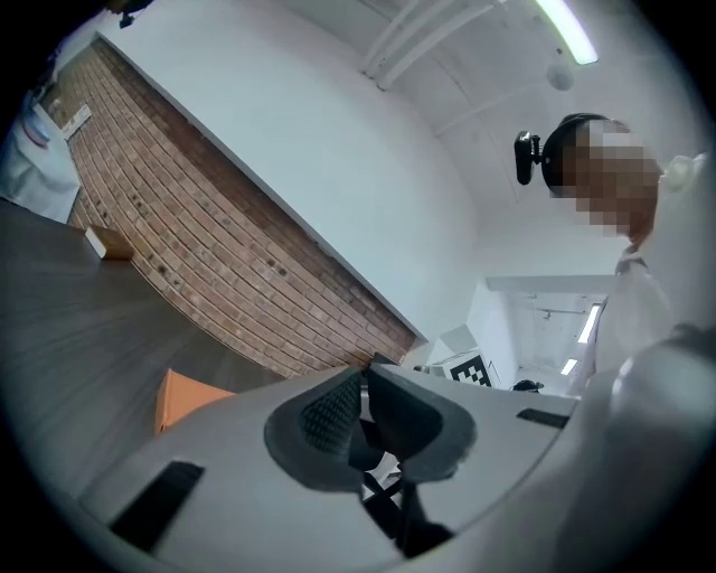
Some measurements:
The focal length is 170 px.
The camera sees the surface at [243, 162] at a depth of 21.7 inches.
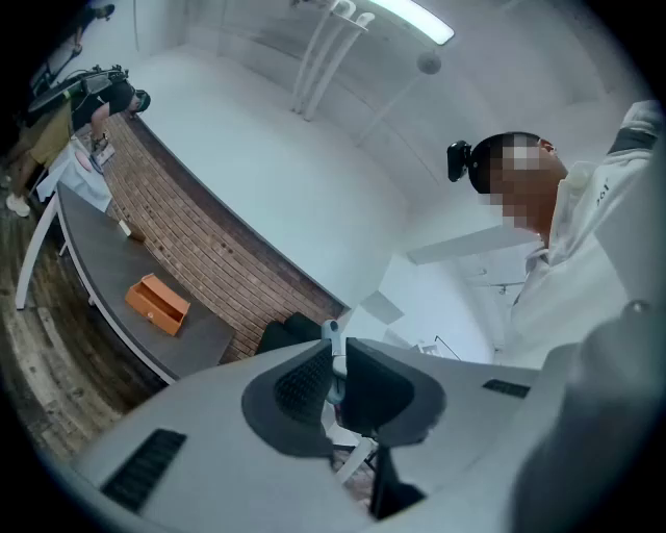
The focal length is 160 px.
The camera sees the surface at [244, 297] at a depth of 42.8 inches.
